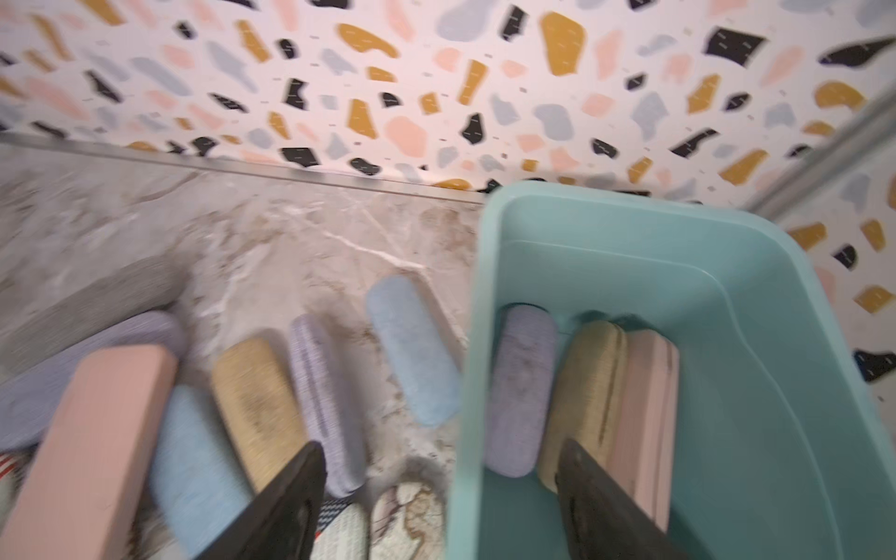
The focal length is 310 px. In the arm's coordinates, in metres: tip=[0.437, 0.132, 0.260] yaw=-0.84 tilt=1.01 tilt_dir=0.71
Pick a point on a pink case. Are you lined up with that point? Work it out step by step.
Pink case: at (639, 467)
Going straight down, the gripper lands at: (435, 475)
Error right in the image ≈ 0.154 m
Error up in the image ≈ 0.004 m
Image right, in the arm's axes = (cos(yaw), sin(yaw)) = (cos(-0.84), sin(-0.84)) = (0.667, -0.745)
Image up, in the arm's axes = (-sin(yaw), cos(yaw)) = (0.745, 0.667)
Move = error right * image right + error up * image up = 0.154 * (0.667, -0.745) + 0.004 * (0.745, 0.667) = (0.106, -0.112) m
New position = tip + move = (0.437, 0.132) + (0.106, -0.112) = (0.543, 0.020) m
Distance to move = sqrt(0.106^2 + (-0.112)^2) = 0.154 m
Lined up (within 0.02 m)? 0.154 >= 0.02, so no
